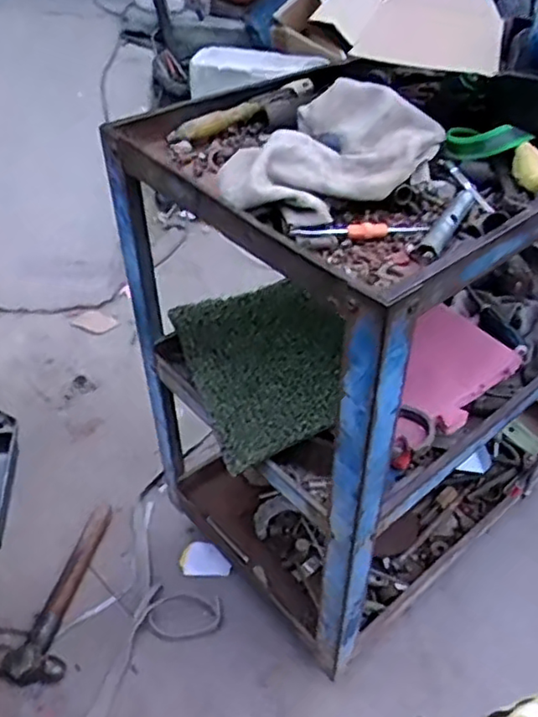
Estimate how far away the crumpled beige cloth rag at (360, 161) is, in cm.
62.2
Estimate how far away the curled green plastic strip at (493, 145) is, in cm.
69.7
